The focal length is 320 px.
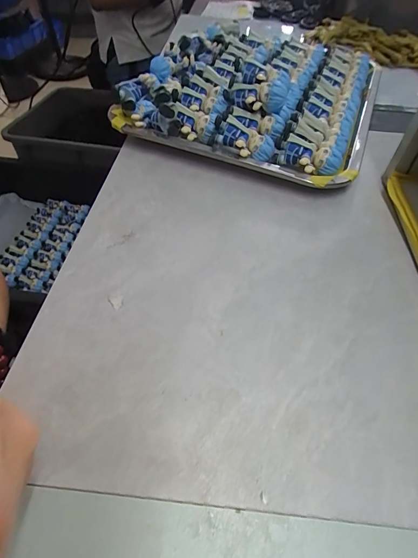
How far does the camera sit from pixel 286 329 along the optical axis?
20.6 cm

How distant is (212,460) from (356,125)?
359 millimetres

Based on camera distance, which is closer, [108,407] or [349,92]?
[108,407]

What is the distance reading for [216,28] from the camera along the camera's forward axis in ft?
1.462

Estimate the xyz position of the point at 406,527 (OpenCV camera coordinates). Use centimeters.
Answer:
(9.0, 11.3, 14.5)

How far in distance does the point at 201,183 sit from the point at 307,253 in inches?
4.81

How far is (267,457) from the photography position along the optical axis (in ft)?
0.526

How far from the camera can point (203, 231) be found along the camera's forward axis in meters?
0.261

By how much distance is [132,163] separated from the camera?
1.021ft

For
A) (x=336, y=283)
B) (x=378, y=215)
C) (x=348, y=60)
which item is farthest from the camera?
(x=348, y=60)

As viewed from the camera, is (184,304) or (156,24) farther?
(156,24)

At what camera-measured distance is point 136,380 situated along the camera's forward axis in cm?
18.2

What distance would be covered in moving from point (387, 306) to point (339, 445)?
10.3 centimetres

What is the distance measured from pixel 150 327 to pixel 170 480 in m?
0.085

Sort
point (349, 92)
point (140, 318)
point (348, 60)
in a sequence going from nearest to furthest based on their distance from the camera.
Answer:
point (140, 318), point (349, 92), point (348, 60)

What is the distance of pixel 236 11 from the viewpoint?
63.5 centimetres

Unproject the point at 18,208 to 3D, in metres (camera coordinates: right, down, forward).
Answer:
(-0.490, -0.181, 0.823)

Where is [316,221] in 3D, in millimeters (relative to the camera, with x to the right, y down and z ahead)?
(93, -50, 275)

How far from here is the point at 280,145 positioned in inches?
11.96

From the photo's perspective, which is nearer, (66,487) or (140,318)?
(66,487)

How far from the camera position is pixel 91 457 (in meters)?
0.157

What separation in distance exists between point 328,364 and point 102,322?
14.2cm

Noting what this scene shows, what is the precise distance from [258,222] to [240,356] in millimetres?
127
